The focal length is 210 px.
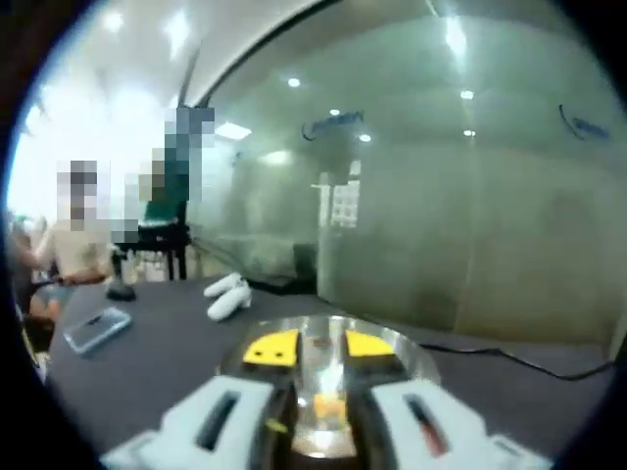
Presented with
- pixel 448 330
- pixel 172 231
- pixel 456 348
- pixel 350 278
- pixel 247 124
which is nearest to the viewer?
pixel 456 348

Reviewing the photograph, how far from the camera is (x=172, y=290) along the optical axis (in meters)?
0.453

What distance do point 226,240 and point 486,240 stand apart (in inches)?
44.25

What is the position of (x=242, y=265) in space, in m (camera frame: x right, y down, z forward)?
(-0.386, 0.137, 0.937)

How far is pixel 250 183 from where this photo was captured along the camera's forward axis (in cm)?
87.3

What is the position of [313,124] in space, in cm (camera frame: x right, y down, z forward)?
(-2.9, -37.9, 62.1)

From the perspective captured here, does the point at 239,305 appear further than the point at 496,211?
Yes

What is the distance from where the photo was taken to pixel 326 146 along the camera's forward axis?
591 millimetres

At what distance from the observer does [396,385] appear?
0.181 feet

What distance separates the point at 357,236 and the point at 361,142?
0.850 ft

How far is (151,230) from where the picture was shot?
1.735ft

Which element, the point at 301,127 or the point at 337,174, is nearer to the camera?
the point at 337,174

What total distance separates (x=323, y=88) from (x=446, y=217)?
1.913 feet

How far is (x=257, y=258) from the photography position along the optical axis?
2.786 ft

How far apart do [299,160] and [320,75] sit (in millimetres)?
352

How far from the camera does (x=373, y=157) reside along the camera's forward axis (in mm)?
496

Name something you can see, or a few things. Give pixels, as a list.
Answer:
- stainless steel bowl [328,377]

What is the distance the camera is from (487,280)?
325 millimetres
